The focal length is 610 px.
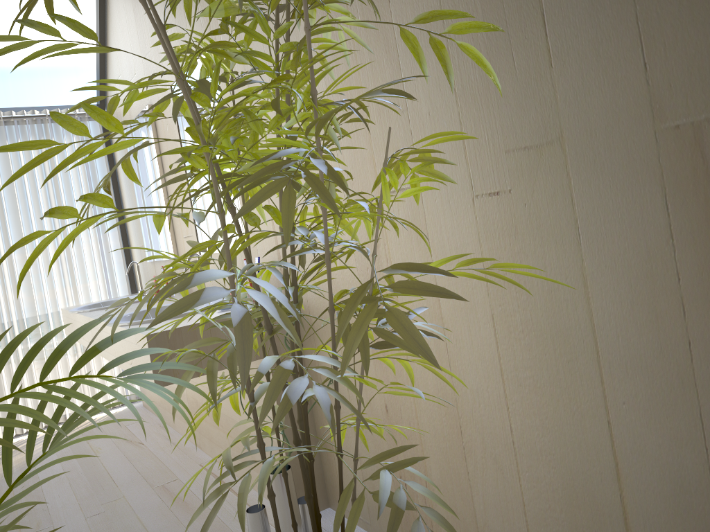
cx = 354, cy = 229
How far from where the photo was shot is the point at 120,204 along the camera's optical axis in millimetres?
4424

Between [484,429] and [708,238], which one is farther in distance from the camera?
[484,429]

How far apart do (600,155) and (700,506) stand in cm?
61

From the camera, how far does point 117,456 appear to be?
3.24 meters

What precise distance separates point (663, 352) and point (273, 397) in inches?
26.5

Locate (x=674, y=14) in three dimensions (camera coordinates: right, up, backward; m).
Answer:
(0.49, 0.33, -0.94)

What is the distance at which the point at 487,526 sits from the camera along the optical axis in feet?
4.94

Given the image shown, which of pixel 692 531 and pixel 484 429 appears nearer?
pixel 692 531

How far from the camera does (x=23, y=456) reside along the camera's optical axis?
11.6 feet

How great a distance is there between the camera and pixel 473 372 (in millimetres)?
1462

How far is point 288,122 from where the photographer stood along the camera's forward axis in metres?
1.00

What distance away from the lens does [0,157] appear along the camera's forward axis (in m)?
3.99

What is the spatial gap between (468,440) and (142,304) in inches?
37.8

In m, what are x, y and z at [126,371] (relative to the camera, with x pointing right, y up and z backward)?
(-0.32, -0.20, -0.86)

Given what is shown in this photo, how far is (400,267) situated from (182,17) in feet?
7.74

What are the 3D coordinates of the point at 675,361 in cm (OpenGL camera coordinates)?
(54, -22, -102)

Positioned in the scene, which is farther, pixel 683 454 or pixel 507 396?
pixel 507 396

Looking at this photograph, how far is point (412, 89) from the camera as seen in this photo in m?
1.49

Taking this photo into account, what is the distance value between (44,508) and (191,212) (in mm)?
1478

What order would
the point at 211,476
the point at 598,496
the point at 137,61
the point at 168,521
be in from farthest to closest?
the point at 137,61, the point at 211,476, the point at 168,521, the point at 598,496

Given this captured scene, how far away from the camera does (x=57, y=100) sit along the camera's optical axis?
13.4m

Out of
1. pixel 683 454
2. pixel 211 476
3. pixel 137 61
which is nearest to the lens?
pixel 683 454

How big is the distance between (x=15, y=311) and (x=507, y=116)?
3.78 metres
